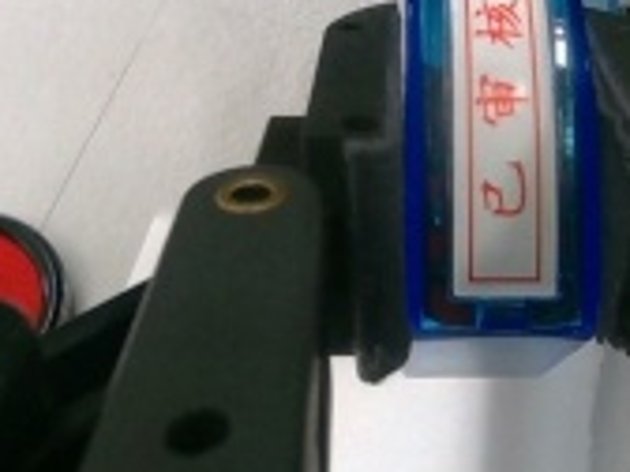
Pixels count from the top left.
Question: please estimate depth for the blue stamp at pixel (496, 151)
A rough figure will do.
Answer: About 9 centimetres.

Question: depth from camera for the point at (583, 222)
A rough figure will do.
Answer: About 9 centimetres.

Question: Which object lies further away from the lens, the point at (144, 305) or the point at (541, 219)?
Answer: The point at (541, 219).

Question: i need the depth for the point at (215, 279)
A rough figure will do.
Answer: About 7 centimetres.

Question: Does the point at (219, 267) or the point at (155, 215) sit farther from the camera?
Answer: The point at (155, 215).

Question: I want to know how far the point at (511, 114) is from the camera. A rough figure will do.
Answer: About 9 centimetres.

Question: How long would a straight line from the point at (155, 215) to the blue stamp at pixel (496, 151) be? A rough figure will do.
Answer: About 20 centimetres.

